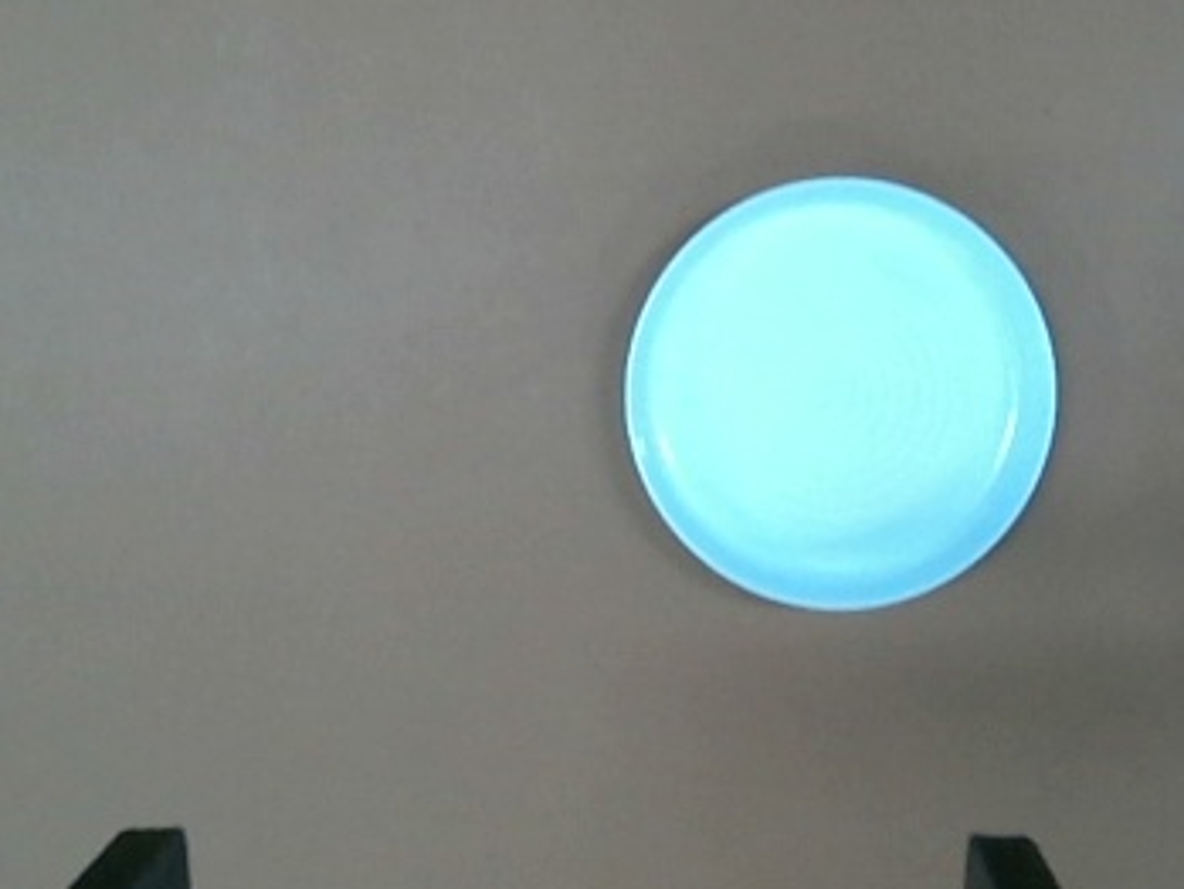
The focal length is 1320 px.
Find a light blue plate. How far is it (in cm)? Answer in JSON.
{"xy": [839, 371], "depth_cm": 58.3}
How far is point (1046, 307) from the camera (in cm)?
58.7
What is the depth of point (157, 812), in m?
0.60
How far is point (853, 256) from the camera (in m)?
0.58
